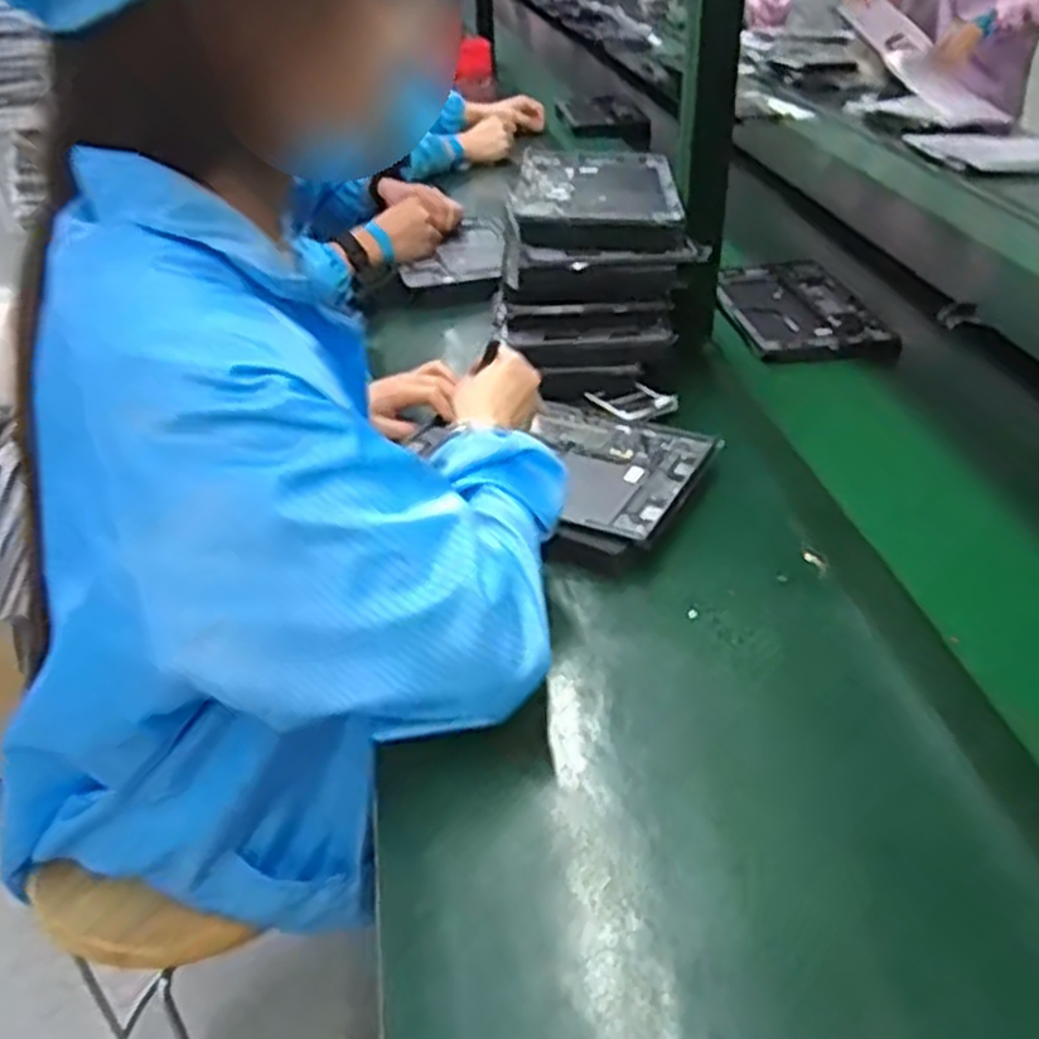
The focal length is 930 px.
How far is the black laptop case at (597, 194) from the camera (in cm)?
100.2
